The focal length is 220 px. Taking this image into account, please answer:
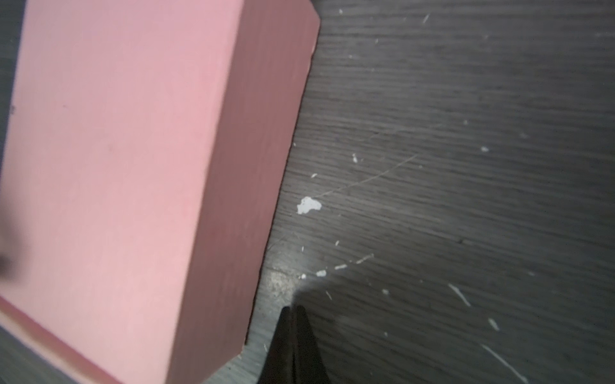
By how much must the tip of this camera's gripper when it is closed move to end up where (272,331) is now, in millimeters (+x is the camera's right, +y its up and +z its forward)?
(-9, -10, 7)

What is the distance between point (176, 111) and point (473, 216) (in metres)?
0.109

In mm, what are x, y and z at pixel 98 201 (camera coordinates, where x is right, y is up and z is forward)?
(-72, -2, 79)

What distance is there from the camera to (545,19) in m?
0.073

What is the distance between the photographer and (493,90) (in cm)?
7.7

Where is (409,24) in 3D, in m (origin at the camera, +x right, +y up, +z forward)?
(0.045, 0.062, 0.084)

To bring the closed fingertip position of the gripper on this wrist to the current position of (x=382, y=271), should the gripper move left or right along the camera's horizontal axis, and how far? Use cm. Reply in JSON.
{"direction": "right", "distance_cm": 3.7}

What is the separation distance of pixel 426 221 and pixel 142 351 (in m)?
0.111

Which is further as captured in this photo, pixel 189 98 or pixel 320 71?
pixel 320 71

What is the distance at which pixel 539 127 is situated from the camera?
7.3 cm

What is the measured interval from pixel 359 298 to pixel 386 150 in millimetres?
58

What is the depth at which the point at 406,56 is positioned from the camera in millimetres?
85

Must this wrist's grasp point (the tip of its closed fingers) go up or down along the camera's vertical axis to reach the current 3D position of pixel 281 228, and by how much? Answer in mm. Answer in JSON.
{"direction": "up", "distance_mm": 35}

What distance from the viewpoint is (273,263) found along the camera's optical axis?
10.1cm

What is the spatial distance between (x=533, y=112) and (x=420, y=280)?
67 millimetres

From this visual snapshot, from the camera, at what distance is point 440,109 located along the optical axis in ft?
0.267

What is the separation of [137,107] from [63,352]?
9.5 cm

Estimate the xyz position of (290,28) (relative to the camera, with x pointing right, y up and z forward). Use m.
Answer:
(-0.001, 0.057, 0.079)

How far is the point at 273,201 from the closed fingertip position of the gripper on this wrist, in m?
0.048

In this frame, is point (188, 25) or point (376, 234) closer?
point (188, 25)

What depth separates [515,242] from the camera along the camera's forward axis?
0.075m

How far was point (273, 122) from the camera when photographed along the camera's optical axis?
0.276 feet

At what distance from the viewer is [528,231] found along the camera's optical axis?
0.074m
